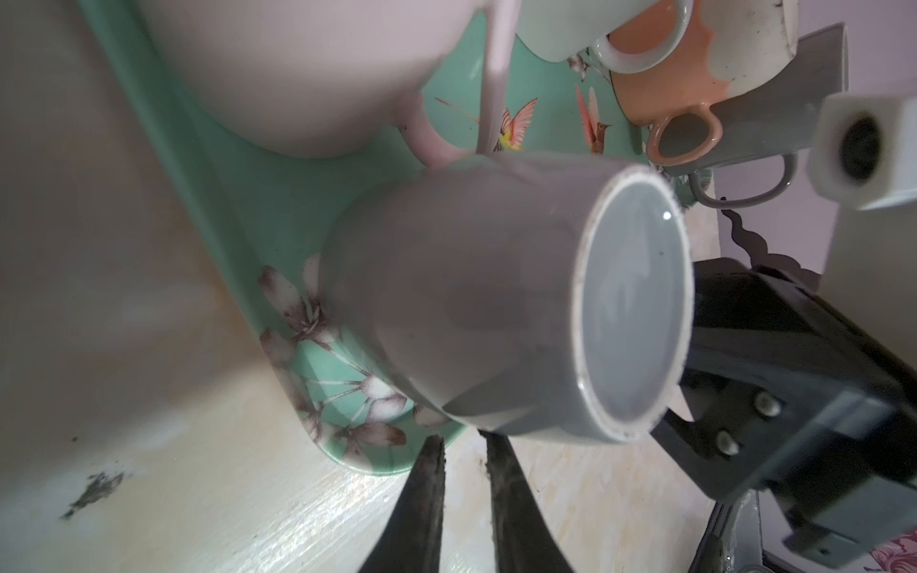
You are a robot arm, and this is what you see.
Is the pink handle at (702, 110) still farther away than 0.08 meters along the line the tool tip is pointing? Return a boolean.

true

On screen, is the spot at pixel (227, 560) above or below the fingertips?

below

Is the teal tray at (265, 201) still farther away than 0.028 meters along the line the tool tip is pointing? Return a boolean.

true

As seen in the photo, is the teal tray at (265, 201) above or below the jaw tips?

above

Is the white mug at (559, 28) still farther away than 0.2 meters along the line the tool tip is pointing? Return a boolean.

false

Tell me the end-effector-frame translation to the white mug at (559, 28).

right by 5.5 centimeters, up by 12.1 centimeters, forward by 15.2 centimeters

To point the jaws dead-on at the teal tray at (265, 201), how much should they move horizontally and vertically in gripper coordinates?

left by 6.9 centimeters, up by 5.8 centimeters

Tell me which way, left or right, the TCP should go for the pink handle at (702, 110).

right

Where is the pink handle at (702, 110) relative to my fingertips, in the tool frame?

right by 17.8 centimeters, up by 8.2 centimeters, forward by 19.5 centimeters

